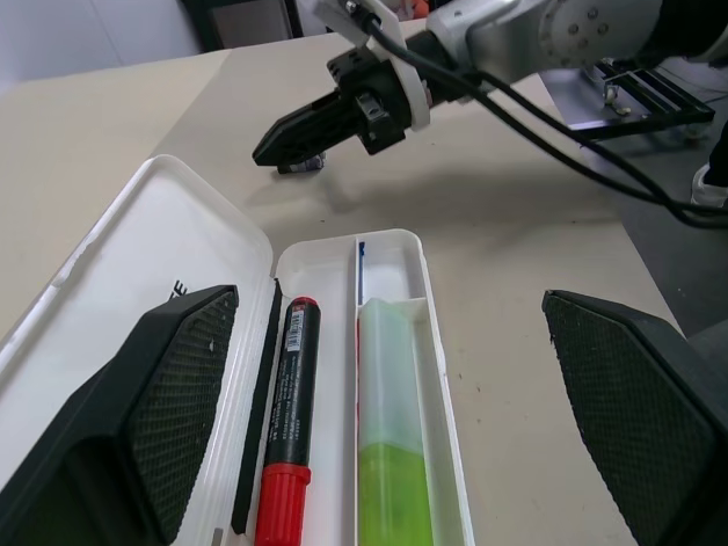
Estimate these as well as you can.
- So how far away from us is the green marker located at [392, 459] in this picture? Tell me briefly.
- From the viewpoint of this photo, the green marker located at [392, 459] is 6.9 in away.
- Depth estimate for point [169, 14], please. Tell me briefly.
- The range from the camera to point [169, 14] is 43.8 in.
- How far is the red marker located at [286, 442] from where the picture was taken? Tell me briefly.
- From the viewpoint of this photo, the red marker located at [286, 442] is 7.4 in away.
